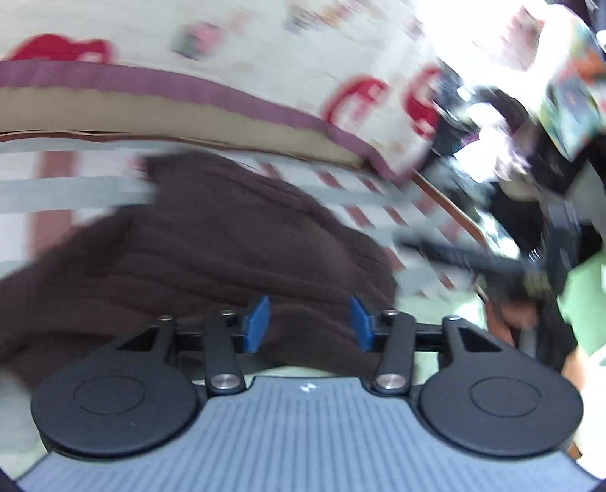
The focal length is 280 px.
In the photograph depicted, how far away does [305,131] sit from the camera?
0.632m

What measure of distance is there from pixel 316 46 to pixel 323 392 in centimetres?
57.9

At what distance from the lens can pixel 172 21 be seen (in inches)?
11.08

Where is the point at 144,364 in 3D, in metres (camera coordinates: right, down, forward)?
(-0.044, 0.034, 0.063)

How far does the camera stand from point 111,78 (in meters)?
0.289

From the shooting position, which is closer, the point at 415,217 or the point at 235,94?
the point at 235,94

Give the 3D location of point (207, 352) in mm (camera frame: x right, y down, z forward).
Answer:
(-29, 33, 76)

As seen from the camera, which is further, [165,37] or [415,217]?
[415,217]

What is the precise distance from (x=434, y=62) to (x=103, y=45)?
84.0 cm

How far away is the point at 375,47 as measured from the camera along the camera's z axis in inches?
20.85

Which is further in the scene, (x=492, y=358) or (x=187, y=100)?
(x=187, y=100)

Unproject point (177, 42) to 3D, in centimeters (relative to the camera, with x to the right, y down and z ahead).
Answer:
(-19.2, -29.8, 31.5)

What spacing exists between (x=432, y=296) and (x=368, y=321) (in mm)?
597

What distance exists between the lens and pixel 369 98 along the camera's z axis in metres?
0.656

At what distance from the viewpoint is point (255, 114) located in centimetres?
51.8

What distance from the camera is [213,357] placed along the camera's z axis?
0.242 ft

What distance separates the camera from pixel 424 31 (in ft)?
1.819

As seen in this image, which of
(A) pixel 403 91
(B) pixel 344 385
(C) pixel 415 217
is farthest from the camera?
(C) pixel 415 217

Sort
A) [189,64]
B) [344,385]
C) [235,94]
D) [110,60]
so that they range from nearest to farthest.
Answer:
1. [344,385]
2. [110,60]
3. [189,64]
4. [235,94]

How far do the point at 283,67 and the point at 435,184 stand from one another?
694mm

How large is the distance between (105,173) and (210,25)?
0.282m

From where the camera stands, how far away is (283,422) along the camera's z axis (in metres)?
0.051
